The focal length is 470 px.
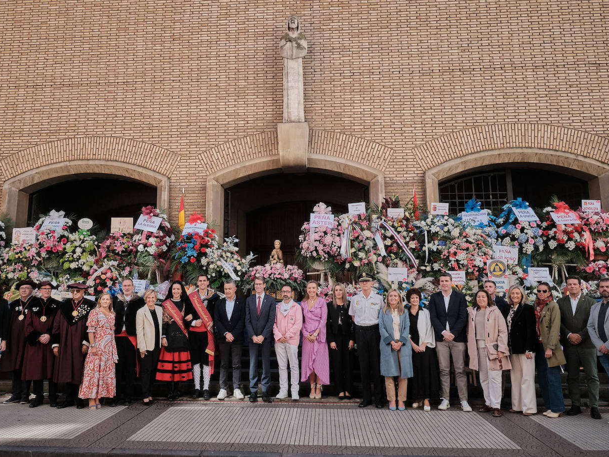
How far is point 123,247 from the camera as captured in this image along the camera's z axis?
9.35m

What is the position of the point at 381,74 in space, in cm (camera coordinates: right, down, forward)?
(176, -353, 1072)

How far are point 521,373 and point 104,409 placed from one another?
5.71m

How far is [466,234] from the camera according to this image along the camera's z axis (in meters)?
8.90

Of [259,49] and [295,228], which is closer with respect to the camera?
[259,49]

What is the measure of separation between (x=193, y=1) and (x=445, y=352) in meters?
9.85

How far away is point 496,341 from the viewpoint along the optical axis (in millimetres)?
6331

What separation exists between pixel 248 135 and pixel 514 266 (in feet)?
20.2

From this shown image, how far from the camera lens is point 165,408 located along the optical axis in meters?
6.46

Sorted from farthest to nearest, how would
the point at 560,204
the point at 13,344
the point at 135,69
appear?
the point at 135,69 → the point at 560,204 → the point at 13,344

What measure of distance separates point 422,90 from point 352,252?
4309 millimetres

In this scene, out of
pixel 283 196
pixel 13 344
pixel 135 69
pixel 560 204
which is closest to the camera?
pixel 13 344

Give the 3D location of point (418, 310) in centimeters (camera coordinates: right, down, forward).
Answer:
(161, 116, 663)

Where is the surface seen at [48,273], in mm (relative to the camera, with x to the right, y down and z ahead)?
(-5264, 917, 9472)

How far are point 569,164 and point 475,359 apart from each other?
5990mm

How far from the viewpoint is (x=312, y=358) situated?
702 centimetres

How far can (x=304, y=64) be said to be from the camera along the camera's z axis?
1081cm

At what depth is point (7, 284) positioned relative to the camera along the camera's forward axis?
9773 mm

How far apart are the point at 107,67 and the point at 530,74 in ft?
32.2

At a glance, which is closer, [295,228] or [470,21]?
[470,21]

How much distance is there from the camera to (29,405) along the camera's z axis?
21.9 ft

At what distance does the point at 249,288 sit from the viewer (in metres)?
9.10

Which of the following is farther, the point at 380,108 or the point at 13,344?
the point at 380,108
